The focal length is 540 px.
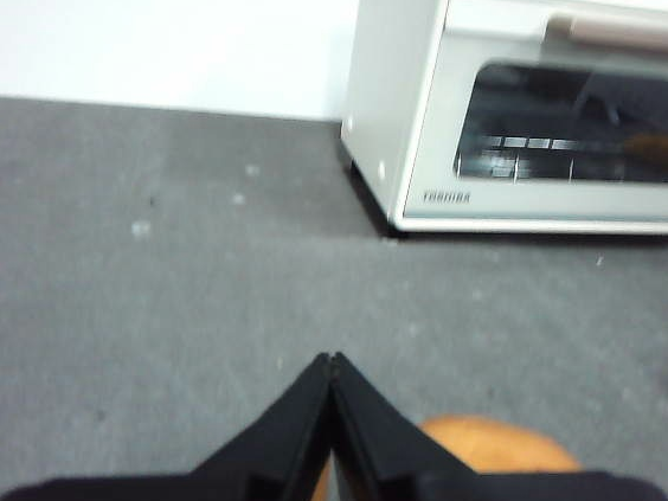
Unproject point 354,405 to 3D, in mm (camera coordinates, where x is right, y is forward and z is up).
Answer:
(4, 100, -29)

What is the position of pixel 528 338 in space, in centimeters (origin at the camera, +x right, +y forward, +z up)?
(13.6, 37.6, -6.1)

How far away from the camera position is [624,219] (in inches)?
19.27

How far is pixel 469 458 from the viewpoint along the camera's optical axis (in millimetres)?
207

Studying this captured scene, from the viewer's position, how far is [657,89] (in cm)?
42.2

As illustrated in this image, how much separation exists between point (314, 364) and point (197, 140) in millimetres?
551

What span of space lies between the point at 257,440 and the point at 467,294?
0.345 m

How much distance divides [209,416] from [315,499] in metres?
0.194

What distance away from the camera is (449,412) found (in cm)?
30.5

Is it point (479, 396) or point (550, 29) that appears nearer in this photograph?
point (479, 396)

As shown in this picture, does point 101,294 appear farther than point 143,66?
No

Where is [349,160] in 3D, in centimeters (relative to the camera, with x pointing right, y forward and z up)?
(1.9, 63.3, 10.6)

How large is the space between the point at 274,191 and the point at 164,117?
0.779 ft

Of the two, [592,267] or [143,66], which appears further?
[143,66]

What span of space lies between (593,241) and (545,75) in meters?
0.195

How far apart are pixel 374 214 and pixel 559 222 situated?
0.163m

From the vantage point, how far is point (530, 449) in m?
0.215

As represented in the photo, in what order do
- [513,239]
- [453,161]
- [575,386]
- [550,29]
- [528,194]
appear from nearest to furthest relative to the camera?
[575,386]
[550,29]
[453,161]
[528,194]
[513,239]

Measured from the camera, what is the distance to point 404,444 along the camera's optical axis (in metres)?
0.086

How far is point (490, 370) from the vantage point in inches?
13.41

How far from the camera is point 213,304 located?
14.33 inches

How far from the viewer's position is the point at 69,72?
2.241 feet

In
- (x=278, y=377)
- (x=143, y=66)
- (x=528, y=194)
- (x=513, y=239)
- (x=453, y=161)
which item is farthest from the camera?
(x=143, y=66)
